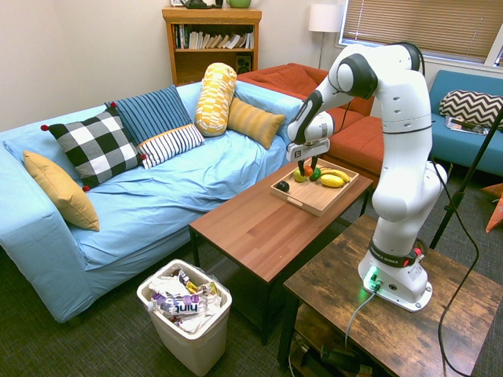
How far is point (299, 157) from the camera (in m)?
1.312
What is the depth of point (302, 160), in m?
1.337
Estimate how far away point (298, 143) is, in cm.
114.0
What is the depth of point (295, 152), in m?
1.289
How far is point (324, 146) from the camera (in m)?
1.339
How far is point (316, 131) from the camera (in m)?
1.128
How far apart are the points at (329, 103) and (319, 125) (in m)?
0.159
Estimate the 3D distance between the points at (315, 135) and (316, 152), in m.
0.212
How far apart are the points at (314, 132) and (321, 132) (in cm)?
2.7
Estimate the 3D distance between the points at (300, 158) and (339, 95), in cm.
40.6
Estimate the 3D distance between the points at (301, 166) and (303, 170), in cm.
2.5
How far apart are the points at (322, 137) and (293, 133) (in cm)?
11.7
